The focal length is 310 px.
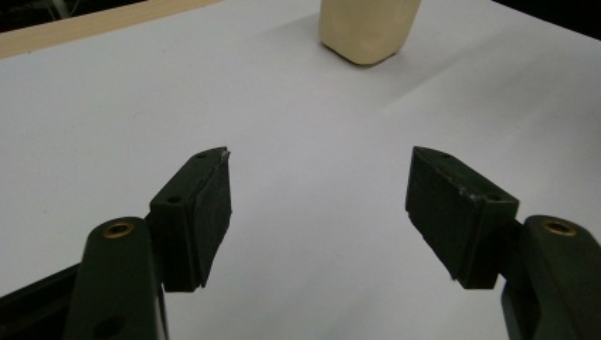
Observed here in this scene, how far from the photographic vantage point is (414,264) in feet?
0.657

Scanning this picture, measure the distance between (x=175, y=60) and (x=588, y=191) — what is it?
0.401 metres

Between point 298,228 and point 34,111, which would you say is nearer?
point 298,228

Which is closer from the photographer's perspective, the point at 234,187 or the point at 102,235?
the point at 102,235

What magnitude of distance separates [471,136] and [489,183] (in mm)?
233

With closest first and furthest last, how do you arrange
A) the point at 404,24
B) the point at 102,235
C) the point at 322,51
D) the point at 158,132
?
the point at 102,235 < the point at 158,132 < the point at 404,24 < the point at 322,51

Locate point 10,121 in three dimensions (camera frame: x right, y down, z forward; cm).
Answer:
(-23.8, -4.0, 25.1)

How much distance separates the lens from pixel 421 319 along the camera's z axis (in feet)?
0.587

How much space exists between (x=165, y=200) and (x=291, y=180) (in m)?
0.165

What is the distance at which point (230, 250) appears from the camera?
19.7 cm

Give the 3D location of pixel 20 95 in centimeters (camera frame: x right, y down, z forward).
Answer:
(-24.9, -6.6, 27.1)

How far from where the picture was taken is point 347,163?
25.1 cm

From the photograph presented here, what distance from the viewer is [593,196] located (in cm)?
25.0

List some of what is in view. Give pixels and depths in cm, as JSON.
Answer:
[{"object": "cup", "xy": [367, 27], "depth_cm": 30.3}]

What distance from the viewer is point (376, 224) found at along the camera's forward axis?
0.712ft

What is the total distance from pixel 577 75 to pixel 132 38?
20.73 inches

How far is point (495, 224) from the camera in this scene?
7.4 cm

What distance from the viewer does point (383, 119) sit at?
28.9cm
